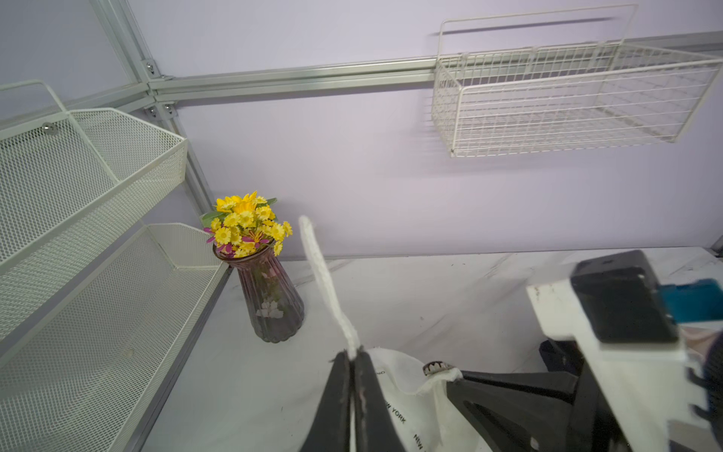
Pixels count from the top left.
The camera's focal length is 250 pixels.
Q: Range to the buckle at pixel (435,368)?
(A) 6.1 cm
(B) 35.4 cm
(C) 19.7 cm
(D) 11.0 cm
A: C
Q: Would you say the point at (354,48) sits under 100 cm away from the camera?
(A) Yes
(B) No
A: A
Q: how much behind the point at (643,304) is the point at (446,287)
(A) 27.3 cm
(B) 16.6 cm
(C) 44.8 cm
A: C
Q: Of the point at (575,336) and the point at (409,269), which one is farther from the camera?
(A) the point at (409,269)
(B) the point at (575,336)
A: A
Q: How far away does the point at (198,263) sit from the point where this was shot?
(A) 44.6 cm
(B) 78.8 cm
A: A
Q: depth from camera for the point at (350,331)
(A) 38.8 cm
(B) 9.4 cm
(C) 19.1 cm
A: B
